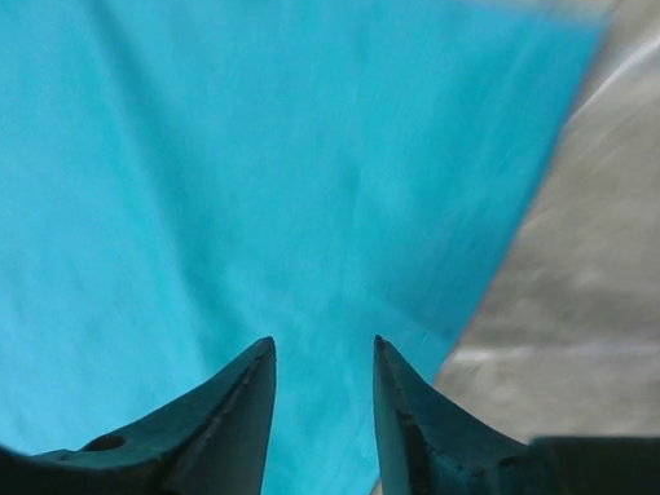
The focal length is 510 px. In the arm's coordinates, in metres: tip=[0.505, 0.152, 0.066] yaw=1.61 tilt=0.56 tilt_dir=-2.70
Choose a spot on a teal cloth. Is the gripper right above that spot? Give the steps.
Teal cloth: at (172, 173)
Going straight down, the gripper lands at: (355, 297)
Error right in the image ≈ -0.068 m
Error up in the image ≈ 0.045 m
Image right, in the arm's axes = (cos(yaw), sin(yaw)) = (cos(1.61), sin(1.61)) = (-0.039, 0.999)
Image up, in the arm's axes = (-sin(yaw), cos(yaw)) = (-0.999, -0.039)
Move = error right × image right + error up × image up = -0.068 × (-0.039, 0.999) + 0.045 × (-0.999, -0.039) = (-0.042, -0.070) m
New position = tip + move = (0.505, 0.152) + (-0.042, -0.070) = (0.463, 0.082) m
Distance to move = √((-0.042)² + (-0.070)²) = 0.082 m
Lined up (within 0.02 m)? 0.082 ≥ 0.02, so no
